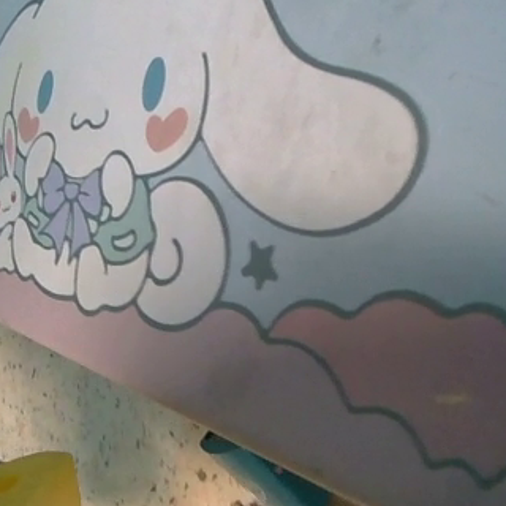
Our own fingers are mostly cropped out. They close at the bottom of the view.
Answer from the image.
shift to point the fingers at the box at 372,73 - Right 0.5 inches, then up 2.4 inches.
